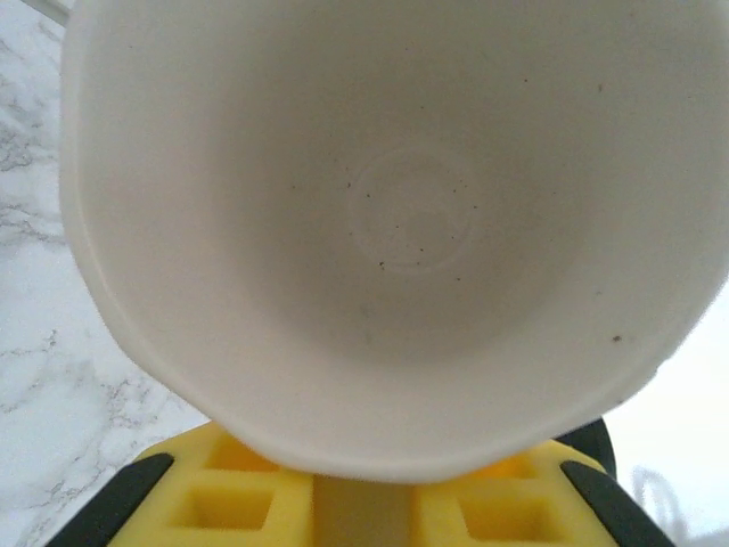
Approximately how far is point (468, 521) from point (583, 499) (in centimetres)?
1.5

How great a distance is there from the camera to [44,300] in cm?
38.4

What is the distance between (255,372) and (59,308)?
419 millimetres

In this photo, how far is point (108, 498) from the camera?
5.5cm

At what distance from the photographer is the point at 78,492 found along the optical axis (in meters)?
0.36

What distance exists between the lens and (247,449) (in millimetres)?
66

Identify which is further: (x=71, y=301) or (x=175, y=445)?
(x=71, y=301)

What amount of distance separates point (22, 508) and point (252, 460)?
0.37m

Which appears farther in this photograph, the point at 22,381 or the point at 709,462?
the point at 709,462

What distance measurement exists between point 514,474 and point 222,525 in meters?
0.04

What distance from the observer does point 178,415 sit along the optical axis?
20.35 inches

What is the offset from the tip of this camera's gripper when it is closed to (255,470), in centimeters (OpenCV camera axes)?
(-1.7, 0.0, -2.9)

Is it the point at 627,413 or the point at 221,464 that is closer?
the point at 221,464

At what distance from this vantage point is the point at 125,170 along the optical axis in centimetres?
6.6

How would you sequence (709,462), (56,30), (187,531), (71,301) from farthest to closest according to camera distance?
(709,462)
(56,30)
(71,301)
(187,531)

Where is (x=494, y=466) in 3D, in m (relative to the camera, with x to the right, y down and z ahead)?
(0.018, 0.027, 0.061)

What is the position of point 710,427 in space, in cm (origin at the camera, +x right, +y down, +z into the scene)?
(50.8, 22.9, 64.6)

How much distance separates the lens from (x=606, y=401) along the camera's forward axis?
48 mm

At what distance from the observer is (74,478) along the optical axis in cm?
36.4

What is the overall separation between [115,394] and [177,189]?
17.18 inches

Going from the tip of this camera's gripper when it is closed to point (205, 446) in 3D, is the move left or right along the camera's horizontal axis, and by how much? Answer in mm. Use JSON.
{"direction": "left", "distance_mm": 25}

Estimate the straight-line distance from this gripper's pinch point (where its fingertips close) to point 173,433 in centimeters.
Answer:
48.2

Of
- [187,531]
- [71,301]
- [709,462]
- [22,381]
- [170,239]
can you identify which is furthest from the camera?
[709,462]

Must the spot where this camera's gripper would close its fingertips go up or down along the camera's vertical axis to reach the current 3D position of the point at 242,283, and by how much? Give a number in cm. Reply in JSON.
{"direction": "up", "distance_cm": 2.8}

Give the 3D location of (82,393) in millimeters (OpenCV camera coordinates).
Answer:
(-251, 109, 395)

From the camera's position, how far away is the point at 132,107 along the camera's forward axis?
0.218ft

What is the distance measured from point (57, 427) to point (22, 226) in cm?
17.5
